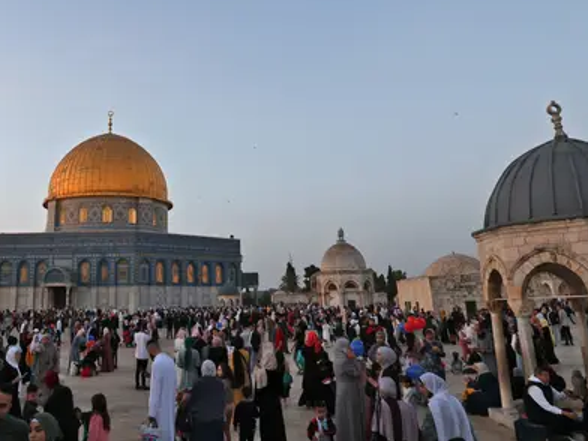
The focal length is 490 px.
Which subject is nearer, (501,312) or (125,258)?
(501,312)

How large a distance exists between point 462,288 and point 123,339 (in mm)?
16894

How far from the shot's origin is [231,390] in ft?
21.8

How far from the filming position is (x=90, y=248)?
38.4 metres

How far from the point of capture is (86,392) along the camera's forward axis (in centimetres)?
981

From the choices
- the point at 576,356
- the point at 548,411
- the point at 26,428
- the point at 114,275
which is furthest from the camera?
the point at 114,275

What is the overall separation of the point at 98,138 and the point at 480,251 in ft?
140

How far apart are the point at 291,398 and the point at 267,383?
14.9 feet

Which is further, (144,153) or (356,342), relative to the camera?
(144,153)

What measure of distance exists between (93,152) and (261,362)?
4207cm

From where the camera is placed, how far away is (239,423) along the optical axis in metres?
5.84

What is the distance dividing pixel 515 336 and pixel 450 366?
136 inches

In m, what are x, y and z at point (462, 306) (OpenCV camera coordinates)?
(7.76, 4.26, 25.95)

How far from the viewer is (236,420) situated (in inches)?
231

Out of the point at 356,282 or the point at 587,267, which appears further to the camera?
the point at 356,282

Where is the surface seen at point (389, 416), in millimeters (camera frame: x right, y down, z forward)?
(719, 1595, 4161)

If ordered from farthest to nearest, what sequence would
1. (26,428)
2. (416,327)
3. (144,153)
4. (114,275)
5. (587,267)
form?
(144,153) → (114,275) → (416,327) → (587,267) → (26,428)

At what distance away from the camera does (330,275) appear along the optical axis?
40.6 metres

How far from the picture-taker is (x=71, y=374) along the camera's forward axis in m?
12.1

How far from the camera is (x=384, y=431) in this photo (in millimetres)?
4155

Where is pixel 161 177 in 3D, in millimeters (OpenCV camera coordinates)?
(-13384, -4223, 46980)

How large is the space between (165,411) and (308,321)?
16.5 metres

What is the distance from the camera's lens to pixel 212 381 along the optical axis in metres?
5.27
